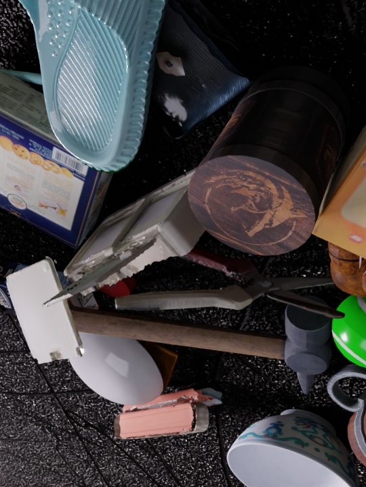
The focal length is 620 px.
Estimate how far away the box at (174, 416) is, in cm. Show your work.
Edge pixels: (118, 414), (220, 404)
Real span ≈ 13.3 cm
Apparent span = √((220 - 118)² + (414 - 404)²) = 102 px
Depth = focal length · real span / apparent span = 620 · 13.3 / 102 = 80.8 cm
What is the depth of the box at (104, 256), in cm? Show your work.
Edge pixels: (22, 332), (201, 226)
Real span ≈ 17.0 cm
Apparent span = √((201 - 22)² + (332 - 226)²) = 208 px
Depth = focal length · real span / apparent span = 620 · 17.0 / 208 = 50.7 cm
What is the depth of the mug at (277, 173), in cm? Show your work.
Edge pixels: (303, 67), (236, 249)
Real span ≈ 13.4 cm
Apparent span = √((303 - 236)² + (249 - 67)²) = 194 px
Depth = focal length · real span / apparent span = 620 · 13.4 / 194 = 42.8 cm
